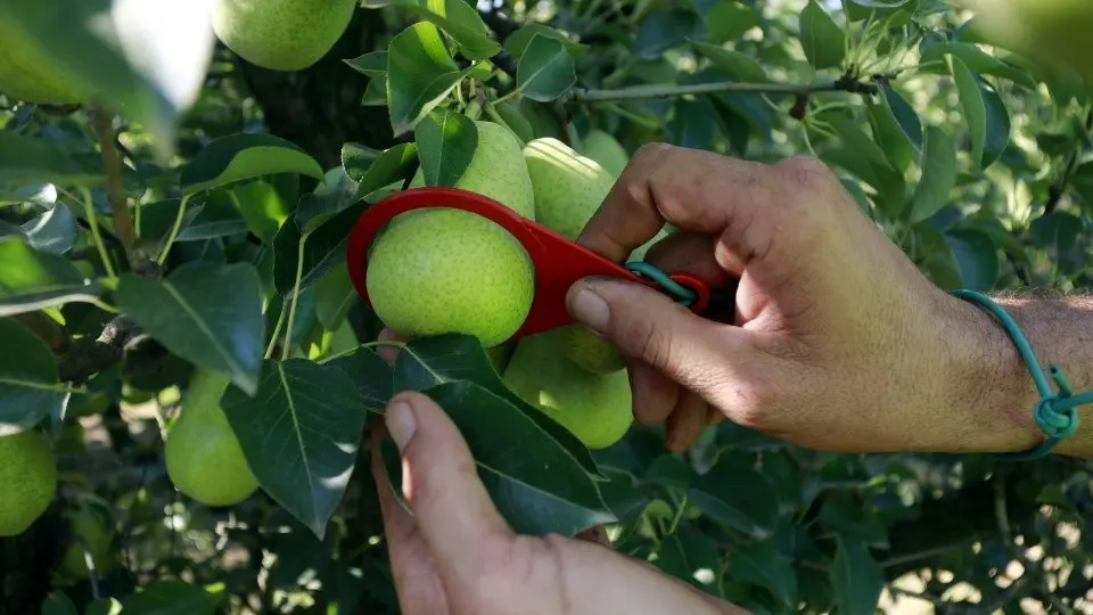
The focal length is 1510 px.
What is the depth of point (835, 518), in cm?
84.4
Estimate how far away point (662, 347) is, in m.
0.585
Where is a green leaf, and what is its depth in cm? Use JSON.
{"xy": [520, 467], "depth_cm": 51.4}
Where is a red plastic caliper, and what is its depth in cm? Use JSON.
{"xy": [531, 235], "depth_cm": 56.8}
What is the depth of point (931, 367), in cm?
61.9
